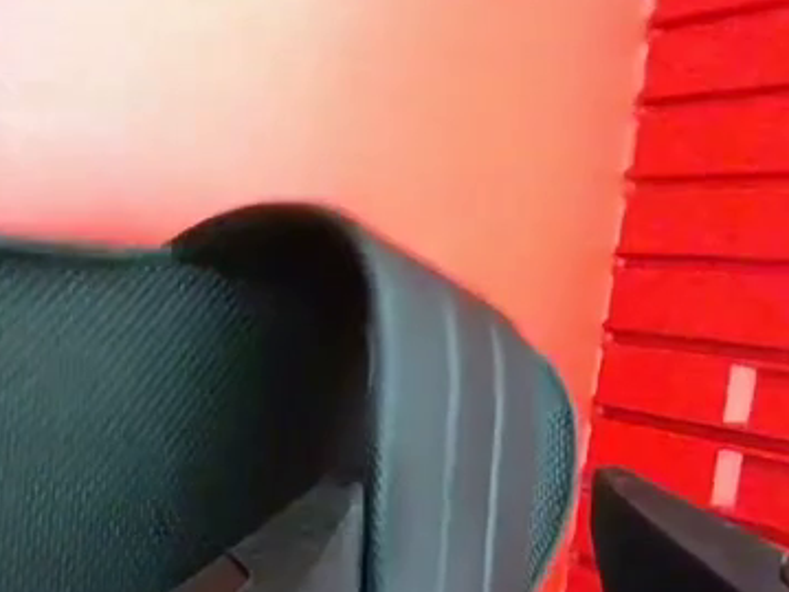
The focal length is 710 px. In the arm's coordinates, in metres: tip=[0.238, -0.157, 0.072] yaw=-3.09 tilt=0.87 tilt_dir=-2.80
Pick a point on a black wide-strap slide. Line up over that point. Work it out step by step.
Black wide-strap slide: pixel (139, 496)
Going straight down, the gripper lands at: (432, 480)
Error right in the picture ≈ -0.028 m
Error up in the picture ≈ -0.005 m
Picture right, in the arm's axes = (cos(yaw), sin(yaw)) = (cos(-3.09), sin(-3.09)) = (-0.999, -0.052)
Picture up, in the arm's axes = (-sin(yaw), cos(yaw)) = (0.052, -0.999)
Move = error right · picture right + error up · picture up = -0.028 · (-0.999, -0.052) + (-0.005) · (0.052, -0.999) = (0.028, 0.006) m
New position = tip + move = (0.238, -0.157) + (0.028, 0.006) = (0.266, -0.151) m
Length of the move = √(0.028² + 0.006²) = 0.029 m
Lined up before the move (within 0.02 m)? 0.029 ≥ 0.02, so no
